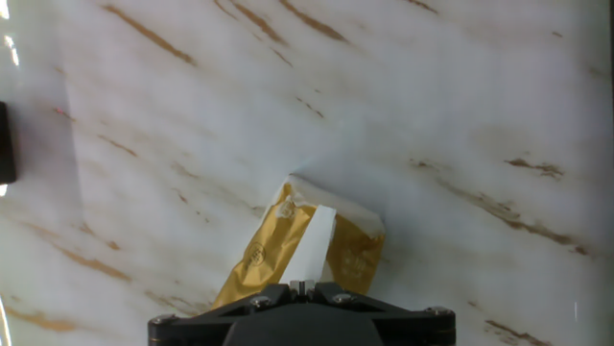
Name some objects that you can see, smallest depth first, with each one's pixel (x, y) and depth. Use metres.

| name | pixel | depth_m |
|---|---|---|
| gold tissue pack | [308, 232] | 0.266 |
| black object | [8, 171] | 0.374 |

